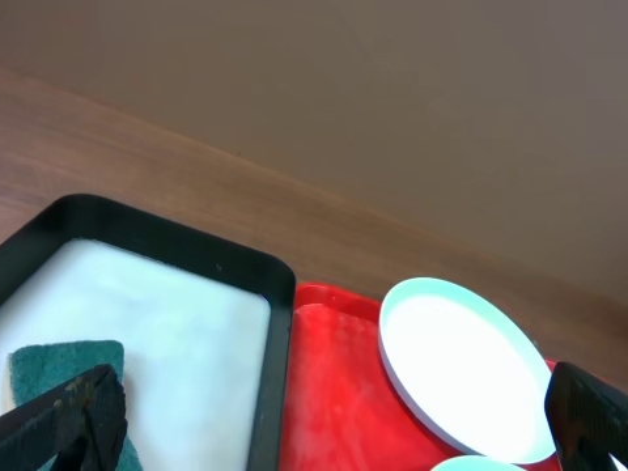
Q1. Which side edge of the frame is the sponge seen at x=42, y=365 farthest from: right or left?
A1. Right

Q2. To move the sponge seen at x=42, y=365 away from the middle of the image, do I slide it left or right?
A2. Left

